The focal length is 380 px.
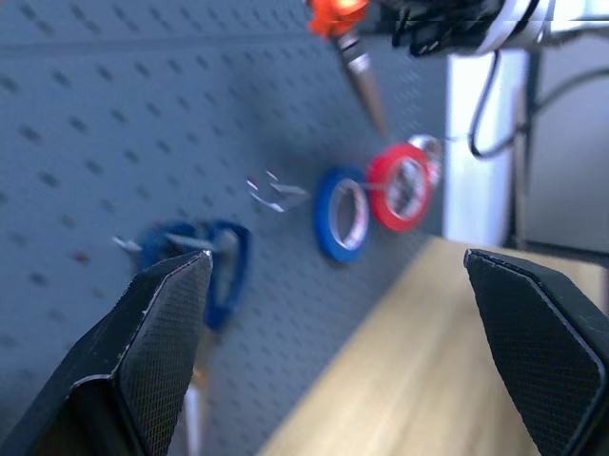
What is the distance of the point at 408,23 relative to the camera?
0.896 feet

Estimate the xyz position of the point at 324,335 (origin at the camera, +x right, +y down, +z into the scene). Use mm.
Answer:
(29, 137, 496)

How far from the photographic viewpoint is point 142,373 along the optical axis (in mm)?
64

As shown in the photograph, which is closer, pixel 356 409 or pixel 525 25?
pixel 525 25

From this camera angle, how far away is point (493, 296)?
0.091m

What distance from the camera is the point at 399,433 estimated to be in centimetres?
38.6

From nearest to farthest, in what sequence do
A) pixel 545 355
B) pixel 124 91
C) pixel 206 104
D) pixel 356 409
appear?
pixel 545 355, pixel 124 91, pixel 206 104, pixel 356 409

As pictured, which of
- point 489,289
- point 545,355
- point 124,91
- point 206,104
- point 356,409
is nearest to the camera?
point 545,355

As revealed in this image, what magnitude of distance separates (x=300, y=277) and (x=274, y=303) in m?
0.050

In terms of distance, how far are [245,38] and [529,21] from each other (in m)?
0.217

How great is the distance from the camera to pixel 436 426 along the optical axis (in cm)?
38.9

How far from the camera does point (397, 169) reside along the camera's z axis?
1.614 feet

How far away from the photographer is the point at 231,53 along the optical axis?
0.978 ft

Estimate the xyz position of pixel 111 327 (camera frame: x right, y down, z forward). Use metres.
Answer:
(-0.034, 0.017, 0.066)

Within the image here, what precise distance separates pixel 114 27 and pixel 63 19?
0.029 metres

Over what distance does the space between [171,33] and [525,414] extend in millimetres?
285

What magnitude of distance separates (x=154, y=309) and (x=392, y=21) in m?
0.279

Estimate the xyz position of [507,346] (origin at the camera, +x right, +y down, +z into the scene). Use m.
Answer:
(0.046, 0.026, 0.084)

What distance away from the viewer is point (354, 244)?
461 millimetres

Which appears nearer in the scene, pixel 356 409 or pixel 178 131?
pixel 178 131

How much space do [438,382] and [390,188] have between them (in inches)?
9.65

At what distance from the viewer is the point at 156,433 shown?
0.068 meters
